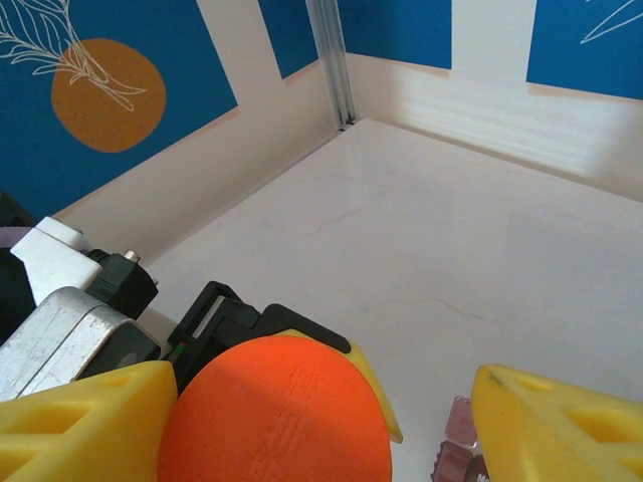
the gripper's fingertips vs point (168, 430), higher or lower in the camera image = higher
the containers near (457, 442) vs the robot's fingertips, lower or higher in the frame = lower
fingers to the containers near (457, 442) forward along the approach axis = 167 millimetres
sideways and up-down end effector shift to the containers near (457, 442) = right 122 millimetres, down 250 millimetres
